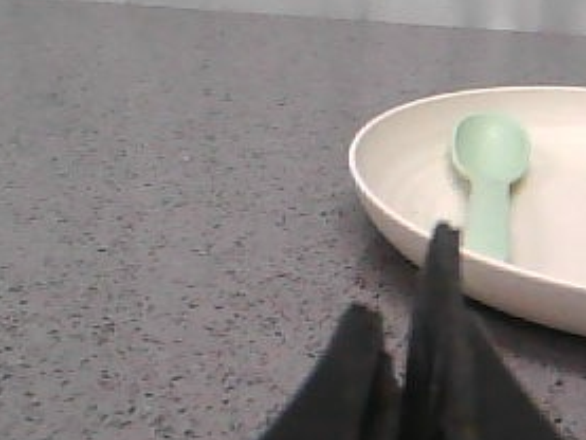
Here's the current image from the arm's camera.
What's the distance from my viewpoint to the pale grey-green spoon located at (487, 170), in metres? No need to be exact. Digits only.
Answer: 0.43
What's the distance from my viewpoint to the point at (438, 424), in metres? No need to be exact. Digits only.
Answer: 0.10
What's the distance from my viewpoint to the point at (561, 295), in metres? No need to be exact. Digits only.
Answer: 0.30
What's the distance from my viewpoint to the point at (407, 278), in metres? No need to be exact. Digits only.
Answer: 0.37
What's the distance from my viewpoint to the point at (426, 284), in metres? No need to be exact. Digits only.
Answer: 0.13
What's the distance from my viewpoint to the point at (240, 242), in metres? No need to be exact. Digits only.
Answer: 0.40
